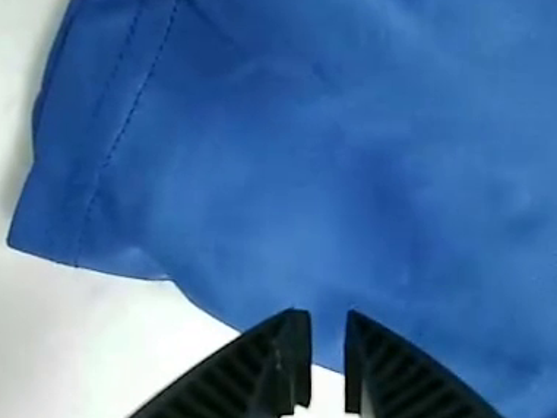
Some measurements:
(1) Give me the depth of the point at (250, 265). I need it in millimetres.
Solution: approx. 170 mm
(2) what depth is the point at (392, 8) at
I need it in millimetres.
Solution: approx. 155 mm
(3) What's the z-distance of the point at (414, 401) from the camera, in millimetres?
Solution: approx. 100 mm
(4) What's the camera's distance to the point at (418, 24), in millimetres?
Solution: approx. 156 mm
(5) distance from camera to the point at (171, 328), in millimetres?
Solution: approx. 191 mm
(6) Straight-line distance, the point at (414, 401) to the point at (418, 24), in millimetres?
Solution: approx. 93 mm
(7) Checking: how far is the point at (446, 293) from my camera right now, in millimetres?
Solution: approx. 169 mm
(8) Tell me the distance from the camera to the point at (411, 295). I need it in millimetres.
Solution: approx. 171 mm
